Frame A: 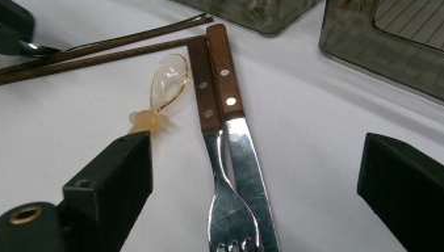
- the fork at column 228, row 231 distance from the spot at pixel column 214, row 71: 111 millimeters
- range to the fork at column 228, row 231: 134 millimeters
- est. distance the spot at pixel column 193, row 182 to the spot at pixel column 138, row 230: 36 millimeters
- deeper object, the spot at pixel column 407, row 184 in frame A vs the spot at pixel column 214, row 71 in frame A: The spot at pixel column 214, row 71 in frame A
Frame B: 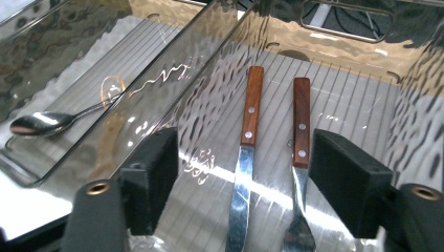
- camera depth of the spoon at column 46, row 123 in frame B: 227 millimeters
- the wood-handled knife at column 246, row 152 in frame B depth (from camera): 201 millimeters
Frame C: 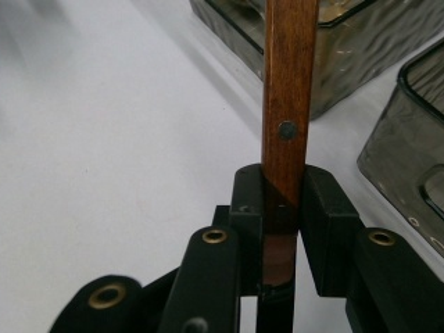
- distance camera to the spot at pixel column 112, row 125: 220 millimeters
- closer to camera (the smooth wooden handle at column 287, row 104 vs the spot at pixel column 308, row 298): The smooth wooden handle at column 287, row 104
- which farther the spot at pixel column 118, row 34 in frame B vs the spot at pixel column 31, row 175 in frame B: The spot at pixel column 118, row 34 in frame B
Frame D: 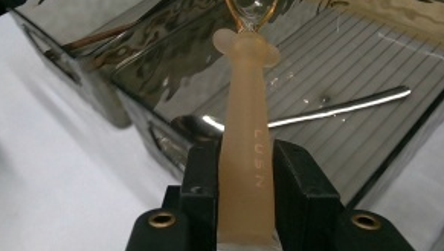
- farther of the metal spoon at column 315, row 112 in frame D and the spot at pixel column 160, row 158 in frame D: The metal spoon at column 315, row 112 in frame D
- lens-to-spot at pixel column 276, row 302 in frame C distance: 90 millimeters
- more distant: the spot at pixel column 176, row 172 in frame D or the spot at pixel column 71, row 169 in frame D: The spot at pixel column 71, row 169 in frame D
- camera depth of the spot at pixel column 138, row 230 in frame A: 142 millimeters
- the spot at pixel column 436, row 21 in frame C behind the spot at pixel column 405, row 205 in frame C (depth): 36 millimeters
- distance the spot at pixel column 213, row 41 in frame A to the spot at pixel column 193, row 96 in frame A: 50 millimeters
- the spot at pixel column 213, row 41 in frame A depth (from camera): 217 millimeters
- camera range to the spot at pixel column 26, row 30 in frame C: 283 millimeters
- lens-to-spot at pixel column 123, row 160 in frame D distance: 255 millimeters
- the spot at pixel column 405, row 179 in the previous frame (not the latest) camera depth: 135 millimeters
